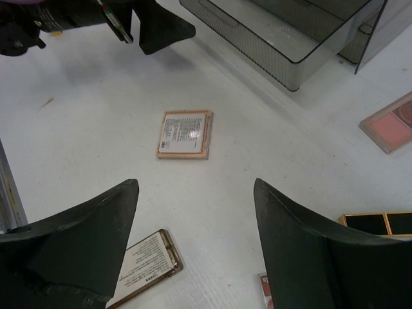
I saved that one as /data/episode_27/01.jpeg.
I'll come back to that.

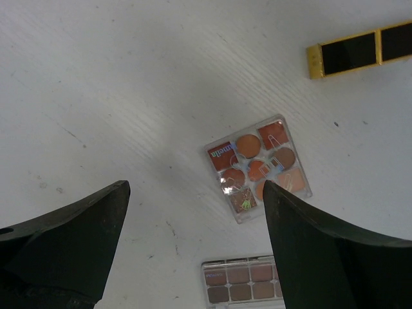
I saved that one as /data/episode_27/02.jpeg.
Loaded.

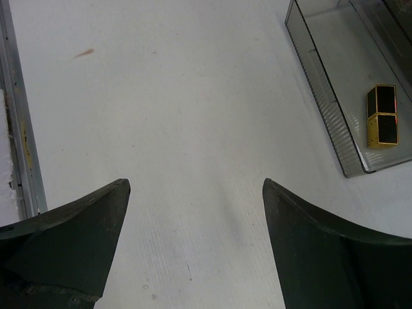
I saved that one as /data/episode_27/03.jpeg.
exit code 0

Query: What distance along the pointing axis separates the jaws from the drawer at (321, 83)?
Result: About 0.181 meters
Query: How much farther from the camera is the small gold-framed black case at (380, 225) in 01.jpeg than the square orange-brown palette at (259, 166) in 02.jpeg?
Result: 0.036 meters
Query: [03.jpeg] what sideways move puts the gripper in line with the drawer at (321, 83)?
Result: Right by 0.145 meters
